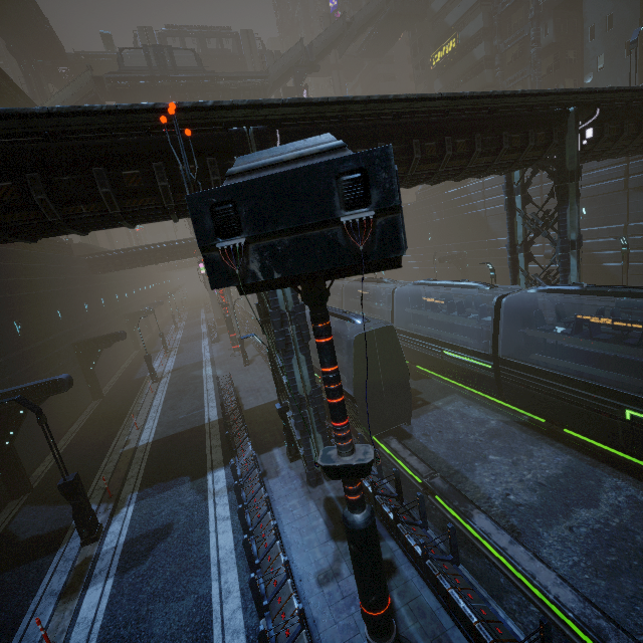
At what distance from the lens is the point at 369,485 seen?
33.8 feet

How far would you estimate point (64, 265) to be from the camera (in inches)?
1084

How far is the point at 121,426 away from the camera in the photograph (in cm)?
2008

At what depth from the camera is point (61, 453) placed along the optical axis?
18047 mm

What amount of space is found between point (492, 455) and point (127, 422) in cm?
2077

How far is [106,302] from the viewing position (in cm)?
3678

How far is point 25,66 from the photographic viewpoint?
43.8 meters

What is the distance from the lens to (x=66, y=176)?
770 cm

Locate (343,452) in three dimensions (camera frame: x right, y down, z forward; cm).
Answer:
(34, 207, 508)

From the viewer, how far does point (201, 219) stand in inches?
162

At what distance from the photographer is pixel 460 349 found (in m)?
16.6

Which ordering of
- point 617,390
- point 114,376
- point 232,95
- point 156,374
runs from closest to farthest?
1. point 617,390
2. point 156,374
3. point 114,376
4. point 232,95

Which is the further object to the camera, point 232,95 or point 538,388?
point 232,95

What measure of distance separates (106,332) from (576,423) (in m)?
39.2

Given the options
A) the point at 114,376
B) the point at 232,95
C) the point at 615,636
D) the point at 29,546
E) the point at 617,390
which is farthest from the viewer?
the point at 232,95

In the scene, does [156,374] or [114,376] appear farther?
[114,376]

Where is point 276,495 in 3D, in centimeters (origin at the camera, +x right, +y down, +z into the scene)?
(-163, 635, 1170)

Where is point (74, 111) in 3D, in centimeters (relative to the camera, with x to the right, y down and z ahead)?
(-515, -439, 671)

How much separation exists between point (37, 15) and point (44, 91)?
9124 millimetres

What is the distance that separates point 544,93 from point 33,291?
29444 millimetres

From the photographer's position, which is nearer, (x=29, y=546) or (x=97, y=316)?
(x=29, y=546)

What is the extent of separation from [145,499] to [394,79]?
7686cm

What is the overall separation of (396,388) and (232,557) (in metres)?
8.52
